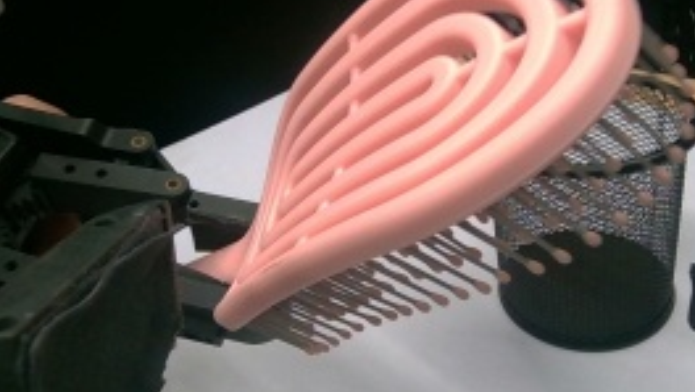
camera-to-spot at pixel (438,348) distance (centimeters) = 27.1
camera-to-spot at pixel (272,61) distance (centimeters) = 126.6
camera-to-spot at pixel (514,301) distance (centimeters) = 26.9
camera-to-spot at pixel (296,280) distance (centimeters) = 10.3
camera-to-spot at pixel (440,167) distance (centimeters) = 8.3
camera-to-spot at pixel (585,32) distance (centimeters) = 8.0
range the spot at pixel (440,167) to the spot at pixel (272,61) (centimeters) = 123.0
